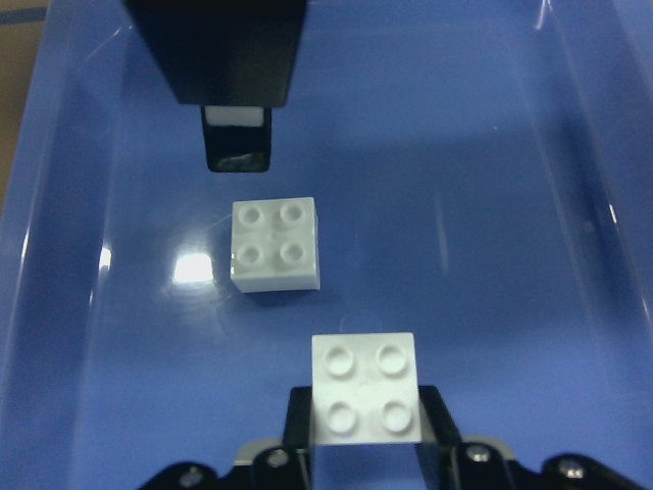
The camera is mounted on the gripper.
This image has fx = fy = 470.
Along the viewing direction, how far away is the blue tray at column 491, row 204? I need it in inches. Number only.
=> 7.9
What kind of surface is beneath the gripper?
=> A shiny blue tray
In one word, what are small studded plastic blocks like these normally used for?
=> Building
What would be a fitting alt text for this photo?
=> A robot gripper holds one small studded block while another lies nearby.
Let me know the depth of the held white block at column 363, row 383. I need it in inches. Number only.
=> 5.5
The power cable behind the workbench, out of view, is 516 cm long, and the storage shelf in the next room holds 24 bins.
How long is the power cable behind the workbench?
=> 516 cm
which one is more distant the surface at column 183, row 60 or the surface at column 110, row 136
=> surface at column 110, row 136
